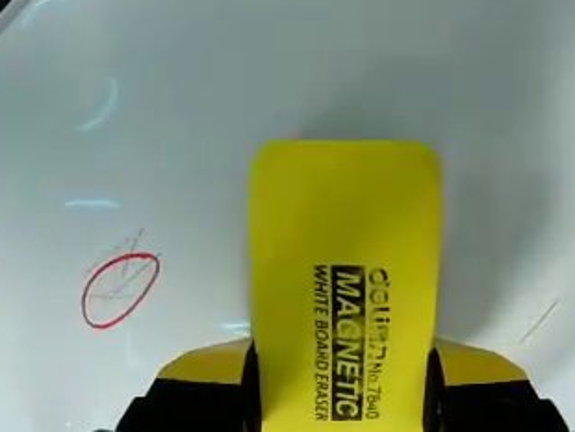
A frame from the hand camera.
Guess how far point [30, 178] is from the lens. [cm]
About 14.3 cm from the camera.
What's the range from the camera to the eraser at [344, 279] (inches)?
Approximately 3.5 in.
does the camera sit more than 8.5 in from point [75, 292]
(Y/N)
N.
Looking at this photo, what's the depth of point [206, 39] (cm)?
12.9 cm.
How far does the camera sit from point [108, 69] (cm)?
Close to 13.6 cm.
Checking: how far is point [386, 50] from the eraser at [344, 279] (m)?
Somewhere around 0.079 m.
